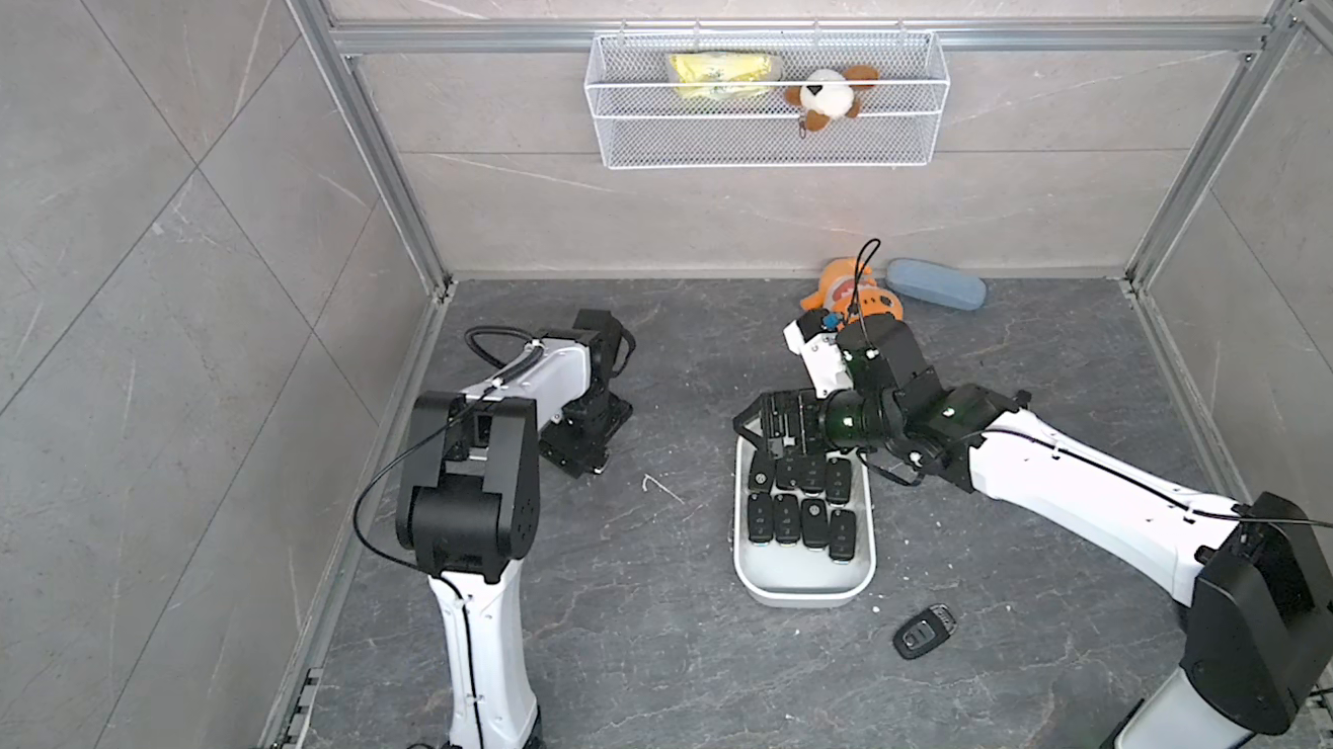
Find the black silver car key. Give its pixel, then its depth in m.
(918, 635), 0.846 m
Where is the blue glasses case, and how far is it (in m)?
(936, 283), 1.179 m
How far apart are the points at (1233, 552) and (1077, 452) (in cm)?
11.2
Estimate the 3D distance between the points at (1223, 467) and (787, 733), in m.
0.735
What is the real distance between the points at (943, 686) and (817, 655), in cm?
14.3
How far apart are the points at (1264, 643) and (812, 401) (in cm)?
40.3
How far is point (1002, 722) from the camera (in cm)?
80.5
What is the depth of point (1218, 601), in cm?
44.2
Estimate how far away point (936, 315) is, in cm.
118.2
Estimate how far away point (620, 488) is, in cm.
98.9
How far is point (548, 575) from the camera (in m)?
0.909
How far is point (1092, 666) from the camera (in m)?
0.841
